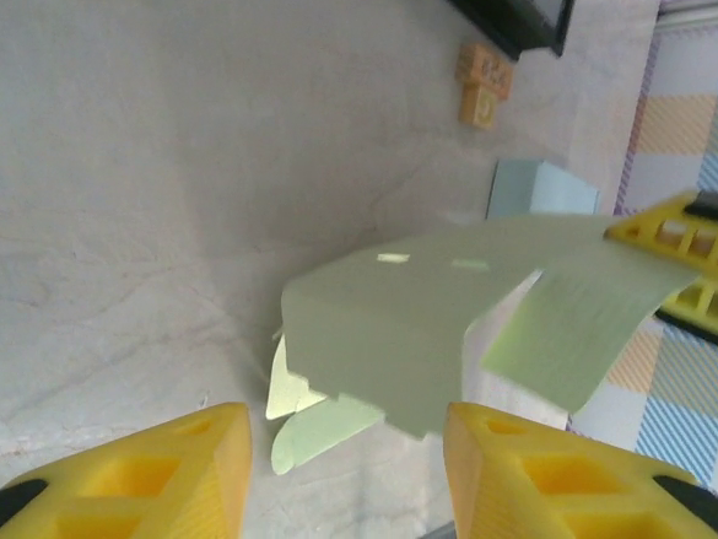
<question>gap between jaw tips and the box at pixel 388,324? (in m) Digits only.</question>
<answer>0.083</answer>
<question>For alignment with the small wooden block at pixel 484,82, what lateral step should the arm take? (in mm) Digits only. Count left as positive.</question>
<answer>-112</answer>
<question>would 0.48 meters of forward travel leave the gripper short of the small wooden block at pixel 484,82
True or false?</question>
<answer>False.</answer>
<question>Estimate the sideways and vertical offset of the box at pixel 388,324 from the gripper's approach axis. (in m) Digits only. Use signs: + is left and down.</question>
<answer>[-0.015, 0.029]</answer>
